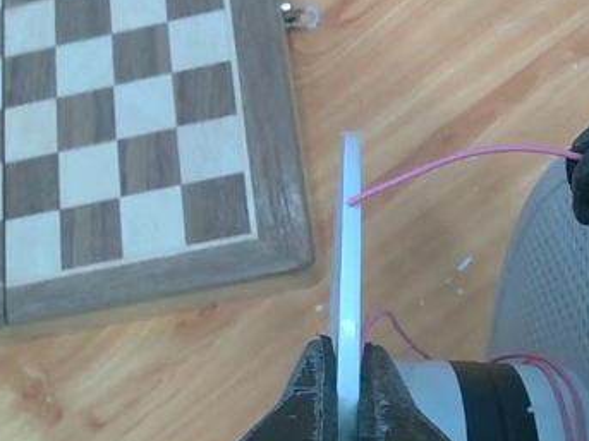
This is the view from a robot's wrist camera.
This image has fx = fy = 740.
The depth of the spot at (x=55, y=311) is 34.2 cm.
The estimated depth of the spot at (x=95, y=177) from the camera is 36.3 cm.
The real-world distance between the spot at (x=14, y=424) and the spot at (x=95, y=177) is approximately 12.2 cm.
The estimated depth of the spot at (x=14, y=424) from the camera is 35.4 cm.
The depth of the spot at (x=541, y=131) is 35.1 cm.
